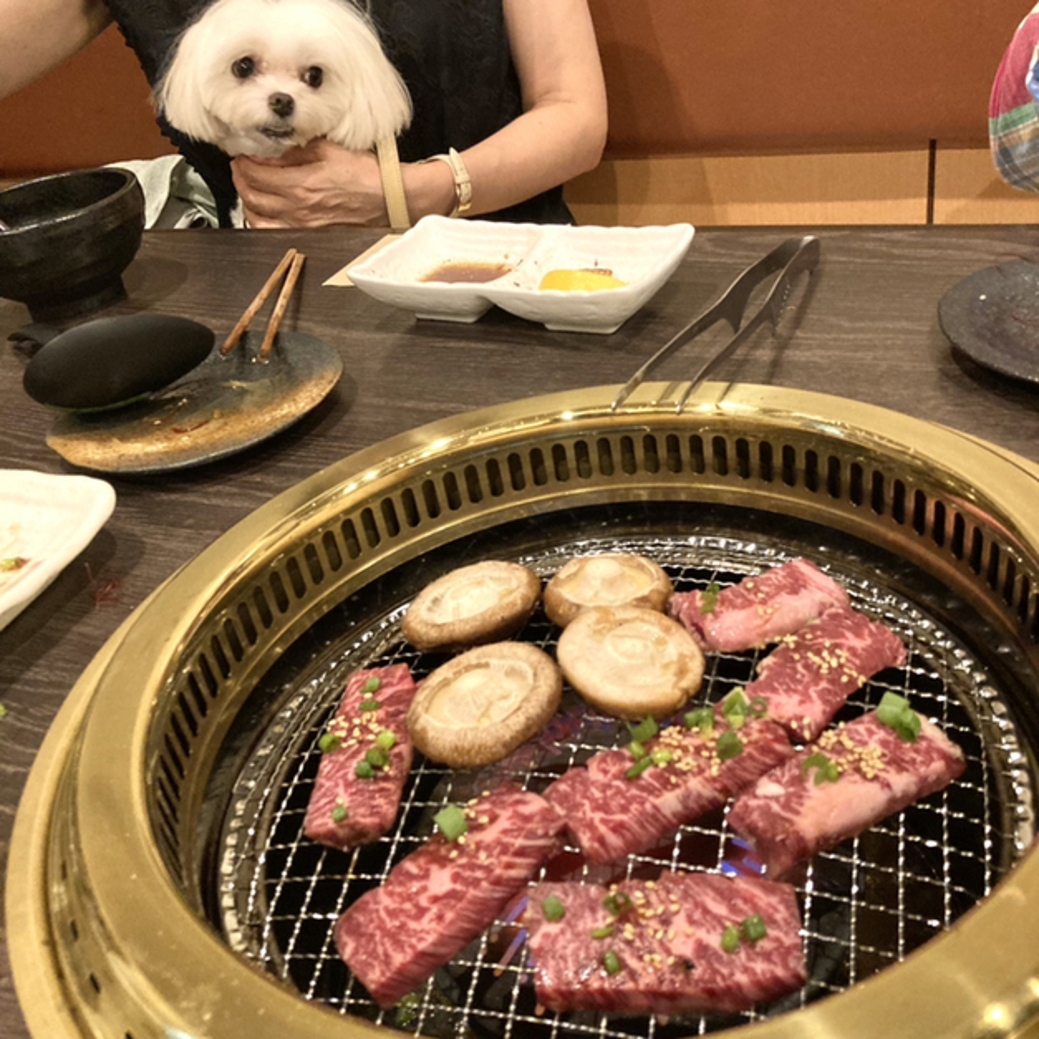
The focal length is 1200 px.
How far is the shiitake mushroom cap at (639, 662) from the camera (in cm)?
43.6
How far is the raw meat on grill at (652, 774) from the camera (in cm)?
40.9
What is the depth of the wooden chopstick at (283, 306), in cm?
65.3
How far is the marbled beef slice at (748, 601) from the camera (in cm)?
45.8
